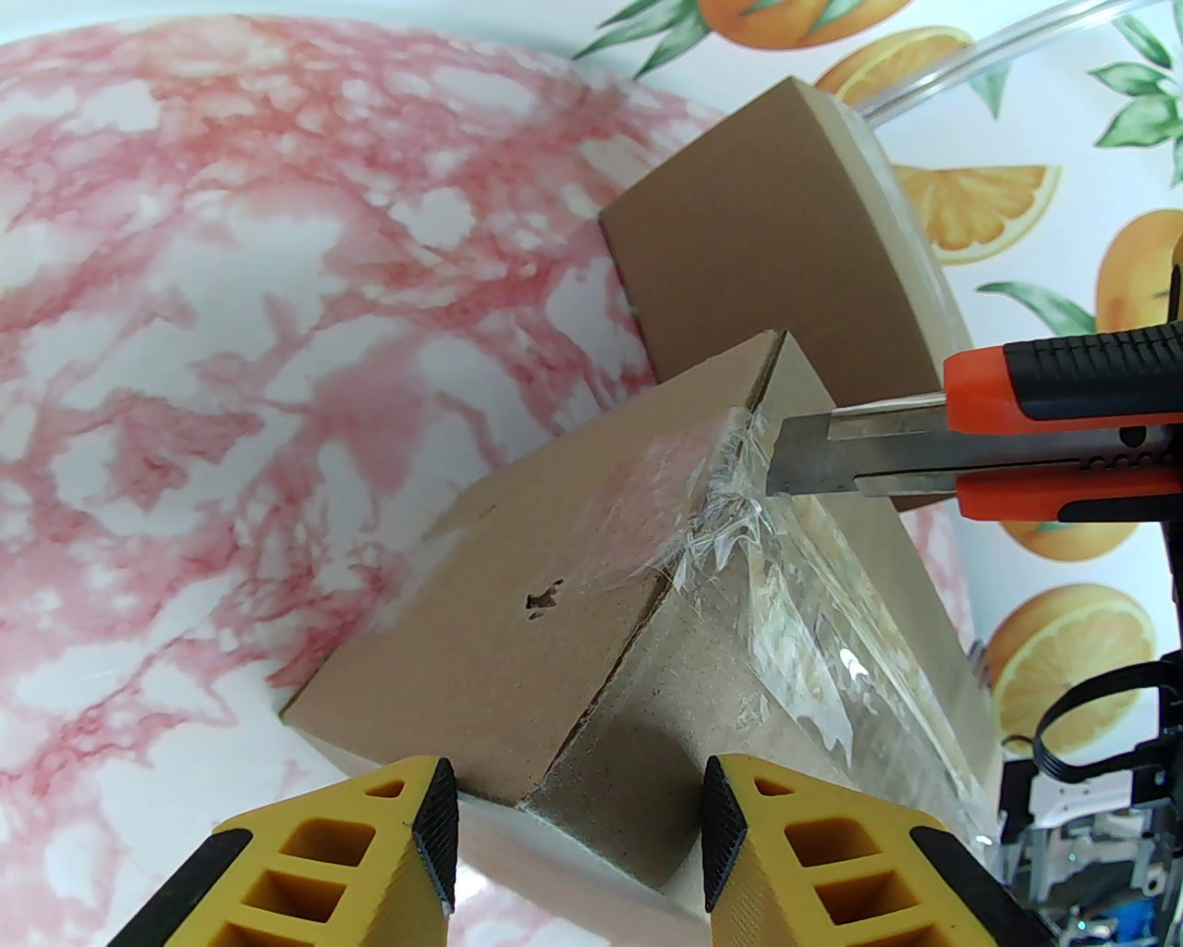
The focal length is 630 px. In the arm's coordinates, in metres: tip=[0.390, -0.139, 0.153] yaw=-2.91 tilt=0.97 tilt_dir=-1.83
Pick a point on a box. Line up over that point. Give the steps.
Box: at (622, 616)
Where the gripper would land: (544, 764)
Offset right in the image ≈ 0.009 m
Offset up in the image ≈ 0.025 m
Image right, in the arm's axes = (cos(yaw), sin(yaw)) = (cos(-2.91), sin(-2.91)) = (-0.973, -0.230)
Image up, in the arm's axes = (-sin(yaw), cos(yaw)) = (0.230, -0.973)
Move = offset right · image right + offset up · image up = 0.009 · (-0.973, -0.230) + 0.025 · (0.230, -0.973) = (-0.003, -0.026) m
New position = tip + move = (0.390, -0.139) + (-0.003, -0.026) = (0.387, -0.165) m
Length of the move = √((-0.003)² + (-0.026)²) = 0.026 m
Lined up to begin with (within 0.02 m)? 0.026 ≥ 0.02, so no
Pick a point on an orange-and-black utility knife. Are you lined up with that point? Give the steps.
Orange-and-black utility knife: at (1066, 429)
Where the gripper would land: (544, 764)
Offset right in the image ≈ 0.034 m
Offset up in the image ≈ 0.040 m
Image right, in the arm's axes = (cos(yaw), sin(yaw)) = (cos(-2.91), sin(-2.91)) = (-0.973, -0.230)
Image up, in the arm's axes = (-sin(yaw), cos(yaw)) = (0.230, -0.973)
Move = offset right · image right + offset up · image up = 0.034 · (-0.973, -0.230) + 0.040 · (0.230, -0.973) = (-0.024, -0.047) m
New position = tip + move = (0.390, -0.139) + (-0.024, -0.047) = (0.366, -0.186) m
Length of the move = √((-0.024)² + (-0.047)²) = 0.053 m
Lined up (within 0.02 m)? 0.053 ≥ 0.02, so no
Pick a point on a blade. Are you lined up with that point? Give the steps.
Blade: at (909, 461)
Where the gripper would land: (544, 764)
Offset right in the image ≈ 0.038 m
Offset up in the image ≈ 0.045 m
Image right, in the arm's axes = (cos(yaw), sin(yaw)) = (cos(-2.91), sin(-2.91)) = (-0.973, -0.230)
Image up, in the arm's axes = (-sin(yaw), cos(yaw)) = (0.230, -0.973)
Move = offset right · image right + offset up · image up = 0.038 · (-0.973, -0.230) + 0.045 · (0.230, -0.973) = (-0.027, -0.053) m
New position = tip + move = (0.390, -0.139) + (-0.027, -0.053) = (0.363, -0.192) m
Length of the move = √((-0.027)² + (-0.053)²) = 0.059 m
Lined up (within 0.02 m)? 0.059 ≥ 0.02, so no
